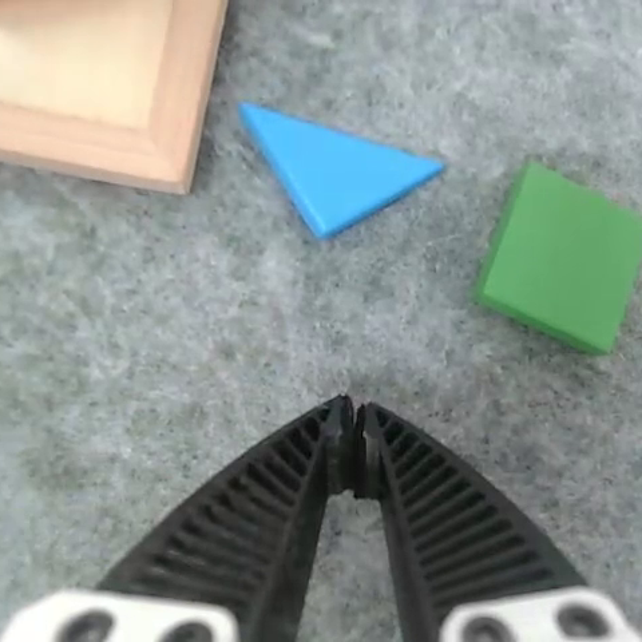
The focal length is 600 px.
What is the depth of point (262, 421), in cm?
13.4
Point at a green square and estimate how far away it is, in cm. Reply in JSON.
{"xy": [565, 253], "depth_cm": 14.3}
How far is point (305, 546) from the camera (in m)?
0.099
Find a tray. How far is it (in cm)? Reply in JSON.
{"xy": [162, 135], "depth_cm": 12.9}
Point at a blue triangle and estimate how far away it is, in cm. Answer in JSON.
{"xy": [333, 173], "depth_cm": 13.6}
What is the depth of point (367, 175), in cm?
13.7
